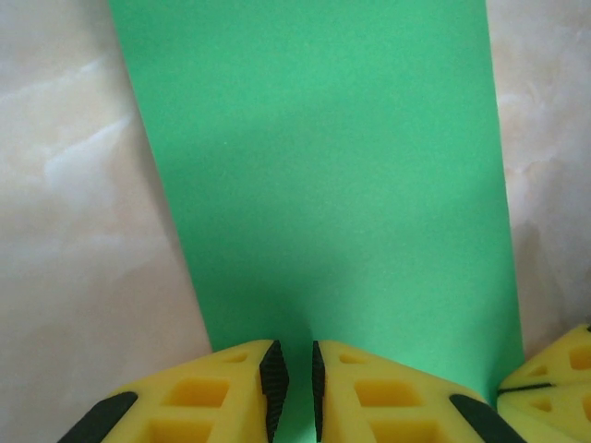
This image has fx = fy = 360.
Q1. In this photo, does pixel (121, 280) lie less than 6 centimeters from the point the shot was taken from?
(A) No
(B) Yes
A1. (A)

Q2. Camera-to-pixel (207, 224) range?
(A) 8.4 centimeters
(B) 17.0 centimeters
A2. (A)

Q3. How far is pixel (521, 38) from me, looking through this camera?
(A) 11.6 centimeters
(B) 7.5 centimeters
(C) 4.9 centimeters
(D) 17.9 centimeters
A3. (A)

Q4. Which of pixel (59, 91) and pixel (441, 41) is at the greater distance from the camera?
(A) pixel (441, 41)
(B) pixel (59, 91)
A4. (A)

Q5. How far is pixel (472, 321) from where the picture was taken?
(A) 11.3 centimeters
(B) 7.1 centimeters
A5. (A)

